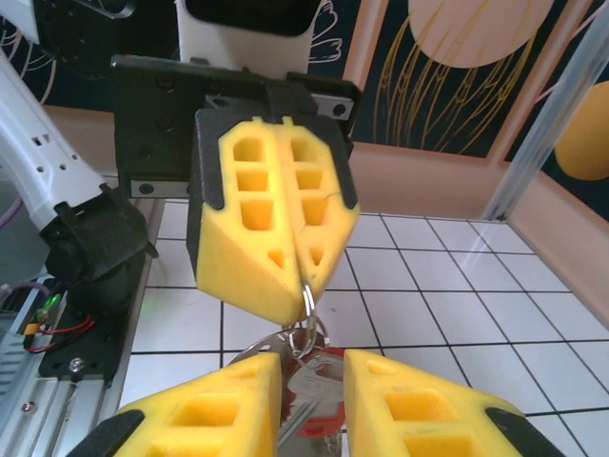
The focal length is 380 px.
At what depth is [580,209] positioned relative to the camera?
2.285ft

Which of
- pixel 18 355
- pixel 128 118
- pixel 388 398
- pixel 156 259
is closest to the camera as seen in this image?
pixel 388 398

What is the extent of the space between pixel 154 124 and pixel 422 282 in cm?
53.6

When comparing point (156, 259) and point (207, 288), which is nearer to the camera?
point (207, 288)

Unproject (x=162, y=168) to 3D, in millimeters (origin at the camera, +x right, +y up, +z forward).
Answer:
(-59, 26, 155)

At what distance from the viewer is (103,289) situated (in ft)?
1.304

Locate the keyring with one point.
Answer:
[309, 299]

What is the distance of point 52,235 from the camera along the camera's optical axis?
35.1 centimetres

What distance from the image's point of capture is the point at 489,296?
604mm

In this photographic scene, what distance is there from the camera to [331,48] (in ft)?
2.073

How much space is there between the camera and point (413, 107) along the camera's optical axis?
2.293ft

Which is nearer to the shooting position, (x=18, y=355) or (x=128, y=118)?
(x=128, y=118)

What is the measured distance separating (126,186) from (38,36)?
148mm

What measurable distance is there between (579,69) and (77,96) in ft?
2.872

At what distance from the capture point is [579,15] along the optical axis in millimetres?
640

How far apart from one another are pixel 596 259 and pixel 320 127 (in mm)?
743

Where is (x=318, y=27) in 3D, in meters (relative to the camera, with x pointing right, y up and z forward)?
(0.022, 0.325, 0.592)

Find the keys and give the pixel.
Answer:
(305, 393)

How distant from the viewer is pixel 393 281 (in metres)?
0.590
